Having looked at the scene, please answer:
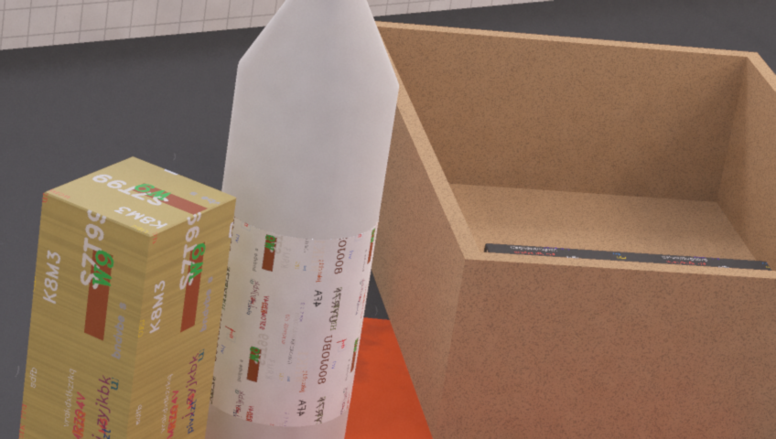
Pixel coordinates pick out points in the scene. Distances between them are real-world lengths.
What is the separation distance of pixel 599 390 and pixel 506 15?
0.801 meters

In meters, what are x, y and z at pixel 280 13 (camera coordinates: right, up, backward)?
(-0.057, 0.110, -1.369)

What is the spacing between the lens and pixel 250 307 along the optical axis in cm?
140.1

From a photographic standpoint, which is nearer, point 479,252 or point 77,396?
point 77,396

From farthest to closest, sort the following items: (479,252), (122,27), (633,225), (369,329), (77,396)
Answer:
1. (122,27)
2. (633,225)
3. (369,329)
4. (479,252)
5. (77,396)

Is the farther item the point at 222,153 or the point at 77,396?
the point at 222,153

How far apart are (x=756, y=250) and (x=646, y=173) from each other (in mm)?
116

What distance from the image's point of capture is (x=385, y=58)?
137.9 centimetres

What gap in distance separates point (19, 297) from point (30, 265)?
0.049m

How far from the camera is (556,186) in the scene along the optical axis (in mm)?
1900

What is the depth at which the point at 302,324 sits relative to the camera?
4.596 feet

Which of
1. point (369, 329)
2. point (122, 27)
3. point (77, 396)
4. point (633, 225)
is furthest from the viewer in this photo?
point (122, 27)

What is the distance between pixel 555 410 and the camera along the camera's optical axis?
1.525 meters

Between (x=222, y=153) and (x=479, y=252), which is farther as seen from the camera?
(x=222, y=153)

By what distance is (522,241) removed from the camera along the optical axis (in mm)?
1805

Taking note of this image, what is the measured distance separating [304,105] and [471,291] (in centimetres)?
19.1

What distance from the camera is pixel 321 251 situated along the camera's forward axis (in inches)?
54.54

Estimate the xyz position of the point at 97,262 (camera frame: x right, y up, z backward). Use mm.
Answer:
(-148, -22, -1304)

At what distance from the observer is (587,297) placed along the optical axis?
1.497 metres

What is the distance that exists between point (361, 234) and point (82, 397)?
0.179 m

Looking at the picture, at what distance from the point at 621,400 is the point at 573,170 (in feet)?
1.295

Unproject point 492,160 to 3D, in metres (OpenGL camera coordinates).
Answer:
(0.077, 0.043, -1.883)

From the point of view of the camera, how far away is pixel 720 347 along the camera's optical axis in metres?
1.525
